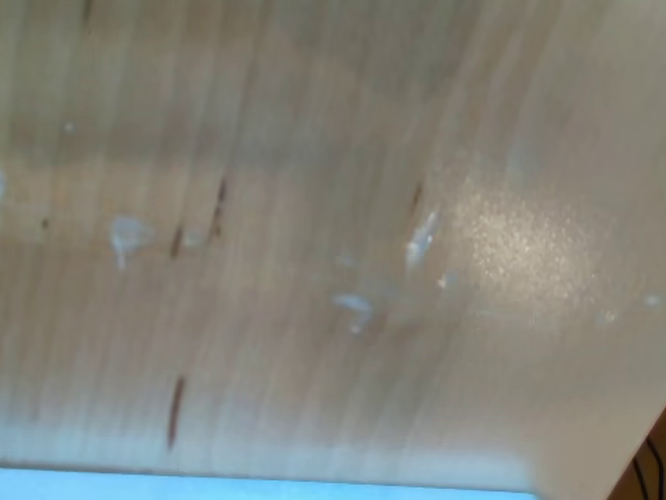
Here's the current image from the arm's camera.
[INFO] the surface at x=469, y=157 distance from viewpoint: 120 millimeters.
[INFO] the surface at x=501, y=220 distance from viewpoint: 126 millimeters.
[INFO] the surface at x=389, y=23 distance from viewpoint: 107 millimeters.
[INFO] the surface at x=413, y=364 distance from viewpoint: 140 millimeters.
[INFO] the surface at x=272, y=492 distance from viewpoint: 150 millimeters.
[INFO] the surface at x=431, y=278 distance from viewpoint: 130 millimeters.
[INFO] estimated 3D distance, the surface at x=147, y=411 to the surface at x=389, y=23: 72 millimeters.
